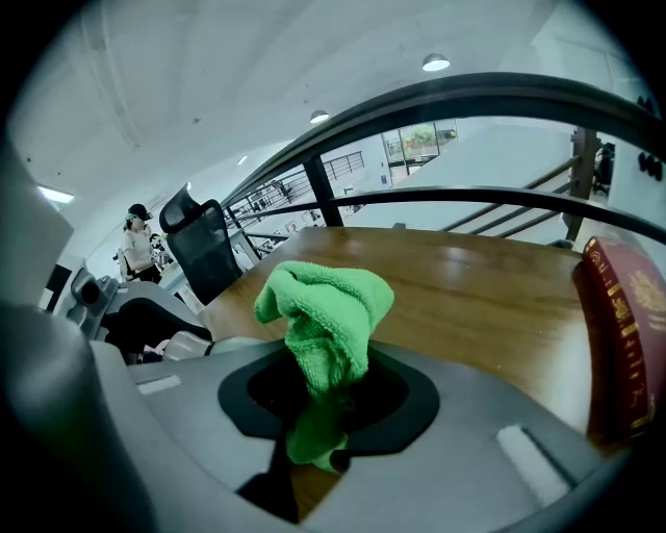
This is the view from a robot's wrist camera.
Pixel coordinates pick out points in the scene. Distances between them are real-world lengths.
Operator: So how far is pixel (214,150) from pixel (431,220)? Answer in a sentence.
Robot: As the crow flies, pixel (214,150) to pixel (431,220) is 4.86 m.
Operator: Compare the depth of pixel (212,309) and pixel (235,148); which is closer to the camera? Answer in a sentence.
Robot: Comparing how far pixel (212,309) and pixel (235,148) are from the camera, the nearer is pixel (212,309).
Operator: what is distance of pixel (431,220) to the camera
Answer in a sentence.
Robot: Looking through the camera, pixel (431,220) is about 1.59 m away.
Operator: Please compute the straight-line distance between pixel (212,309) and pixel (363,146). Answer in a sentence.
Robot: Going straight from pixel (212,309) to pixel (363,146) covers 7.10 m.
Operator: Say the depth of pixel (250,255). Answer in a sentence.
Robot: The depth of pixel (250,255) is 1.13 m.
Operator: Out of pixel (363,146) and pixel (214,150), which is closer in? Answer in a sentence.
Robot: Pixel (363,146) and pixel (214,150) differ in depth, and the closer of them is pixel (214,150).
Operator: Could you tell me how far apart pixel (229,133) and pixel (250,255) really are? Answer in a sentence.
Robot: Between pixel (229,133) and pixel (250,255), the distance is 4.03 m.
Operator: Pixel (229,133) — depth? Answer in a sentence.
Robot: The z-distance from the camera to pixel (229,133) is 2.82 m.
